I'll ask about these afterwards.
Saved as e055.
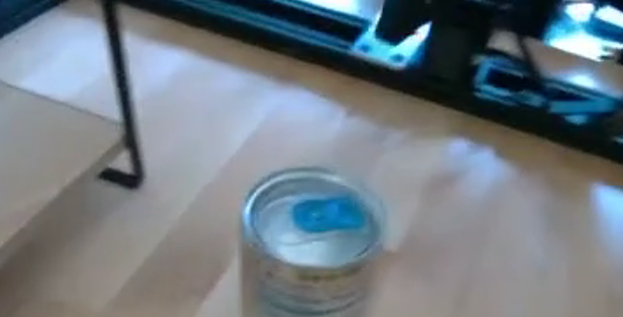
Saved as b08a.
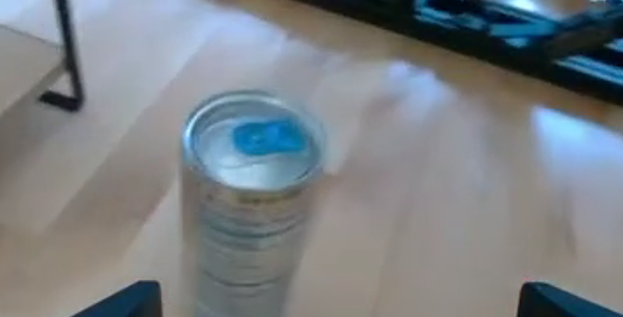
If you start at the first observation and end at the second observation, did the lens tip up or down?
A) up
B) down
B)
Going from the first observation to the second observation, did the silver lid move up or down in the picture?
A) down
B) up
B)
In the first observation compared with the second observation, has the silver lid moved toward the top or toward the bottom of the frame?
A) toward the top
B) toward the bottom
B)
